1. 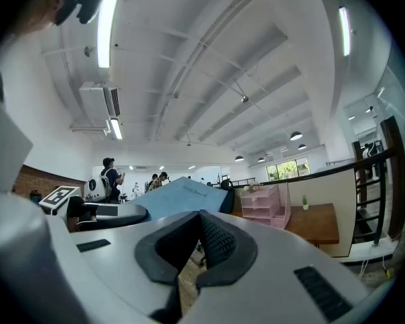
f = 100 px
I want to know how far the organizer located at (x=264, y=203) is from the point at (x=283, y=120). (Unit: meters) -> 5.18
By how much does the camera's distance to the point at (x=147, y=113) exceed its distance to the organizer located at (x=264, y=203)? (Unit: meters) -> 2.39
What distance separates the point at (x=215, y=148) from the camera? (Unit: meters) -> 6.19
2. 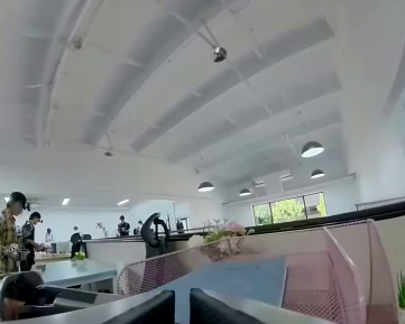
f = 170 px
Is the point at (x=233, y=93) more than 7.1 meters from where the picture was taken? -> nope
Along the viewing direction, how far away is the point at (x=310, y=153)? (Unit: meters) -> 3.54
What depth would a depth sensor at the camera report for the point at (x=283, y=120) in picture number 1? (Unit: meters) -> 3.85
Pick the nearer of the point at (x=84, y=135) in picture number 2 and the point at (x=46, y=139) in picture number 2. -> point at (x=46, y=139) in picture number 2
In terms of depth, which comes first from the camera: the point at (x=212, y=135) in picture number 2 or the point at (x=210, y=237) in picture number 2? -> point at (x=210, y=237) in picture number 2
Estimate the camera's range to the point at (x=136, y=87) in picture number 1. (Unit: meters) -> 1.97
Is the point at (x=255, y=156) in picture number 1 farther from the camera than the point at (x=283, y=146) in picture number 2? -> yep
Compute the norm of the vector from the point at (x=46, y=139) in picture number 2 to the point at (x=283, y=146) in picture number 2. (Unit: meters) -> 6.58
